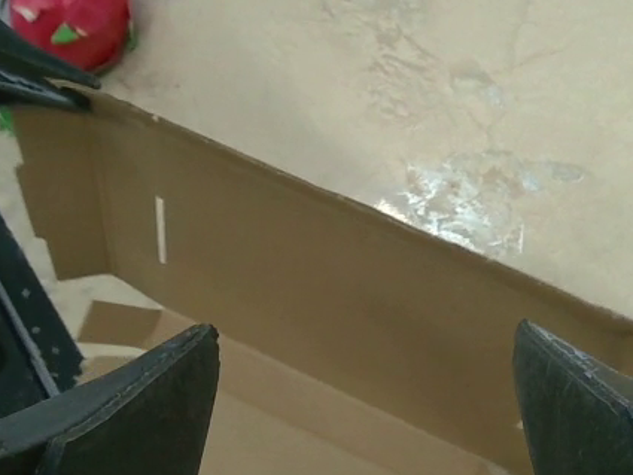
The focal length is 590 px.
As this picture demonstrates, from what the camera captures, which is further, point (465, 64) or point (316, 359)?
point (465, 64)

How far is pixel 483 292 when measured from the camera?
0.724 feet

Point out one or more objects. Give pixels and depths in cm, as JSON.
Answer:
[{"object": "paper box", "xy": [326, 270], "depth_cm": 25.2}]

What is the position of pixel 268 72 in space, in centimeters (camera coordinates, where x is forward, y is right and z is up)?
(49.1, -3.8, 13.5)

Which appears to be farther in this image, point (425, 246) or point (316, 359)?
point (316, 359)

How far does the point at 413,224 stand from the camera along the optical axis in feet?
1.271

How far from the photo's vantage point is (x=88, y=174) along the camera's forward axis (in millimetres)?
276

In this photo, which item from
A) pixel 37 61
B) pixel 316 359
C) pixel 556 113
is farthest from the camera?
pixel 556 113

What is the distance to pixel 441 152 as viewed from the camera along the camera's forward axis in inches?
15.75

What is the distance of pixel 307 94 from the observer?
1.529 ft

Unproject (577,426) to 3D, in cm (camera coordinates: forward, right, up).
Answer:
(9.7, 4.5, -3.3)

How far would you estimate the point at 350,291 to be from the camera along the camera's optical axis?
25.5 centimetres

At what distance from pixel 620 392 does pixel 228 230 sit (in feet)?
0.641

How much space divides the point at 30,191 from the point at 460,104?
0.905ft

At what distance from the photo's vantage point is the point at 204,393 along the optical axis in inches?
5.43

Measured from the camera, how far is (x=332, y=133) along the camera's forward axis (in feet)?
1.449

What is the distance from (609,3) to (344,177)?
221 mm

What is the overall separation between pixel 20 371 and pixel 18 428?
1.397 ft
